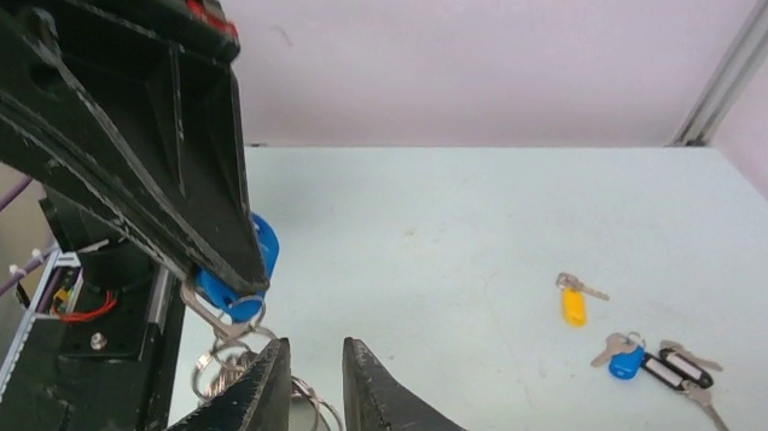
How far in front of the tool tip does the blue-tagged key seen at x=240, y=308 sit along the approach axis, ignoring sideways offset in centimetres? About 1.5 centimetres
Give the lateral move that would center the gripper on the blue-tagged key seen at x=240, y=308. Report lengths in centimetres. 2.3 centimetres to the left
